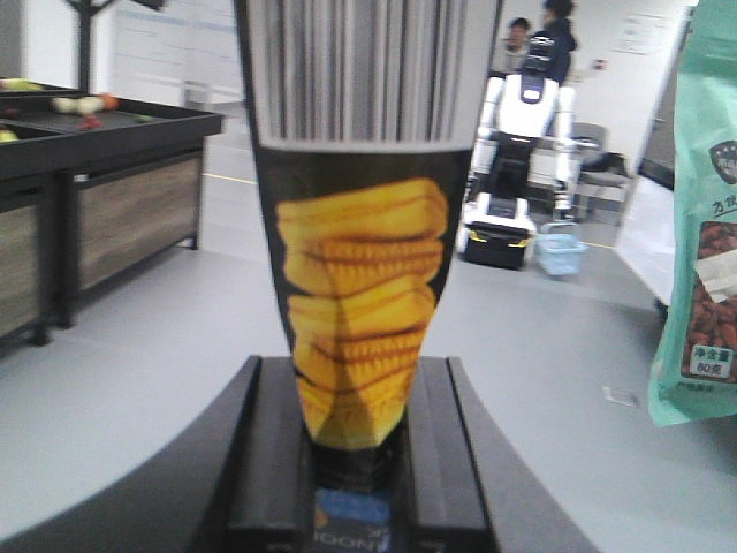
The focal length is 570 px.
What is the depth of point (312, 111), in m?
0.07
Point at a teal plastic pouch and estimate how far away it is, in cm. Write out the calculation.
Pixel: (694, 365)
Opposite edges: (692, 22), (692, 419)
Apparent span = 419 - 22 = 397 px
Actual span ≈ 19.1 cm
Distance from the camera = focal length * actual span / apparent span = 570 * 19.1 / 397 = 27.4 cm
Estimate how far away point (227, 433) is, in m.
0.08
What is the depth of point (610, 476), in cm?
172.8
